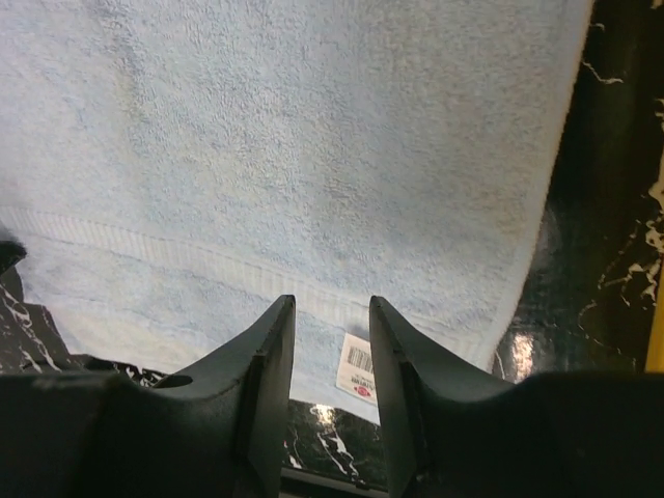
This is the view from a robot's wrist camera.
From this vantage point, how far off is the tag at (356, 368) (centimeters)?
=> 23.0 cm
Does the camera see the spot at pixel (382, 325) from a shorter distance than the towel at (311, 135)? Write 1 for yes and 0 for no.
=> 1
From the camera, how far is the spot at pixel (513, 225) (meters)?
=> 0.157 m
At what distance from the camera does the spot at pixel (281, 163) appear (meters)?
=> 0.181 m
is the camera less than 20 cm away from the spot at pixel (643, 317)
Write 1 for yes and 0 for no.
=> 1
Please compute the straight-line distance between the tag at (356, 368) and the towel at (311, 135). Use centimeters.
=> 13.1 cm
